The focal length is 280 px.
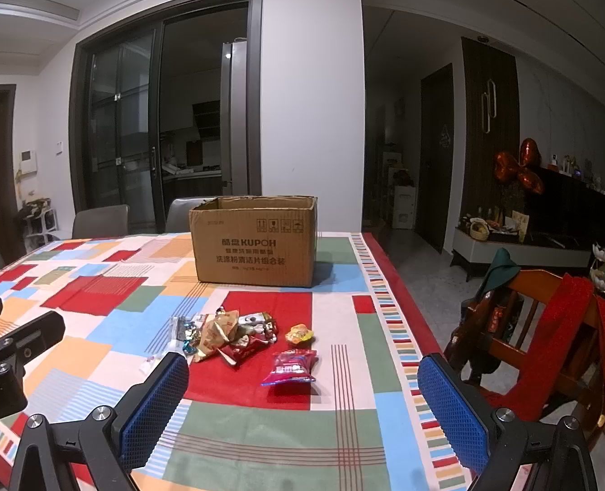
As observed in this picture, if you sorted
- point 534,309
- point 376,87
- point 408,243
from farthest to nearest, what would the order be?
point 376,87
point 408,243
point 534,309

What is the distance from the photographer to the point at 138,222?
1.83m

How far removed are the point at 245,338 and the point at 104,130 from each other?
214.7cm

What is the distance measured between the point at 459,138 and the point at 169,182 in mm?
3537

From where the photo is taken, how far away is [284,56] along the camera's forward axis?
1351 millimetres

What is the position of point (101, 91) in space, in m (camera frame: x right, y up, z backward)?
(-1.529, 1.233, -1.486)

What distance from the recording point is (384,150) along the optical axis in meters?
3.84

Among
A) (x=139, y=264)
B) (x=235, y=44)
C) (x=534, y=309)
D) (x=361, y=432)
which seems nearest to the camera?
(x=361, y=432)

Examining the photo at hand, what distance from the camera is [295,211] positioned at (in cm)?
47.2

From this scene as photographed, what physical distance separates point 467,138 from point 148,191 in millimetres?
2677

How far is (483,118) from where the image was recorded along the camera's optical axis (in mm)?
1962

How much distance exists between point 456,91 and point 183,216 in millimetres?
2681

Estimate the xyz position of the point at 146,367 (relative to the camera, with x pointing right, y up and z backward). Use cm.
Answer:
(-20.8, -15.7, -30.0)

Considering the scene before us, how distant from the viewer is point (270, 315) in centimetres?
41.9

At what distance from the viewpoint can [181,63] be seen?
2.98 m

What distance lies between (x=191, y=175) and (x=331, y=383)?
3.69m

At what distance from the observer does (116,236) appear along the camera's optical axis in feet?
3.13

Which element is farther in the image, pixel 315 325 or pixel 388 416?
pixel 315 325

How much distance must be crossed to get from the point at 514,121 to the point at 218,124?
143.43 inches

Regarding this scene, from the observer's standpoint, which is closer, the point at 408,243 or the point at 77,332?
the point at 77,332

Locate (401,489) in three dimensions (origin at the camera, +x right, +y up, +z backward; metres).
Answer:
(0.086, -0.205, -0.157)

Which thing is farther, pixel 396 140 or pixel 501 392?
pixel 396 140

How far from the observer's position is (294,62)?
1.36 meters
